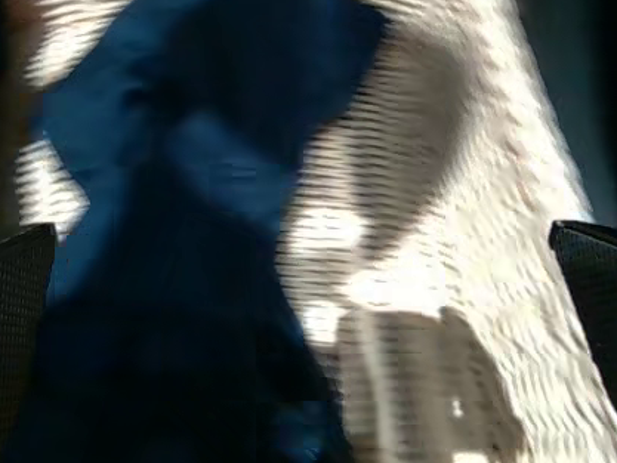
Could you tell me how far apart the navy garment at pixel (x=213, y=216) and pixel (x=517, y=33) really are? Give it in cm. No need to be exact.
15
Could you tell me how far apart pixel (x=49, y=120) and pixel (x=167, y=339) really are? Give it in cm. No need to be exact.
11
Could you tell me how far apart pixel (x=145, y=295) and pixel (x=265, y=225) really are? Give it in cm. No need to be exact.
6
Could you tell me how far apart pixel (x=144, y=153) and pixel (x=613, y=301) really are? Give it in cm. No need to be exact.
19
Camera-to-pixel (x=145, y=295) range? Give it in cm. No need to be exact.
23
